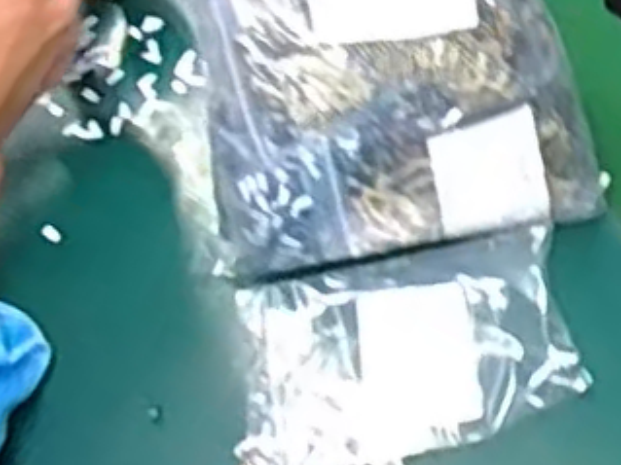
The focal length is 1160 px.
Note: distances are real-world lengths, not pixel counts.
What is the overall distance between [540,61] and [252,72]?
0.127 m

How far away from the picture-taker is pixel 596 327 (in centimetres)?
50.0

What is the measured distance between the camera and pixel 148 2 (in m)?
0.672

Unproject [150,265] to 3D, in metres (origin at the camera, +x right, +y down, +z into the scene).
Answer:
(-0.077, 0.016, 0.572)

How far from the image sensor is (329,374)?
0.520 metres

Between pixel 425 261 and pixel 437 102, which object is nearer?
pixel 437 102

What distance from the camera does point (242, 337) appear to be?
53.8 cm

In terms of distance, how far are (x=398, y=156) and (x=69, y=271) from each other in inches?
7.36

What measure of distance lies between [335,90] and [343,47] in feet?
0.066

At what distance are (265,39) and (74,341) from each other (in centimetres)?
17.6

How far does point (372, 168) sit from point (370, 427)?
11.1cm

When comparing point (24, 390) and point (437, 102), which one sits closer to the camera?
point (437, 102)

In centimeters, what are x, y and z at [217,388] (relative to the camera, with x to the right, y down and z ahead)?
(-4.1, 6.9, 52.9)

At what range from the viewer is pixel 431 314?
533 millimetres

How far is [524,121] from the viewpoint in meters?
0.497

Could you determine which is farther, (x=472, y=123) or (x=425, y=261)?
(x=425, y=261)

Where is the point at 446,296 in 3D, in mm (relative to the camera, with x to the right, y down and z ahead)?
(63, 30, 539)

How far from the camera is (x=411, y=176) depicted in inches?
19.62

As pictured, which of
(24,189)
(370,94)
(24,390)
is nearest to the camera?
(370,94)

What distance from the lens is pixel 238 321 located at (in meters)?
0.543

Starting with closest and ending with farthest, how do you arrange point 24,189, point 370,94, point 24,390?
point 370,94, point 24,390, point 24,189

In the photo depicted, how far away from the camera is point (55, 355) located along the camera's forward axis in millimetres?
555

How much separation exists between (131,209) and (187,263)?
5.4 cm
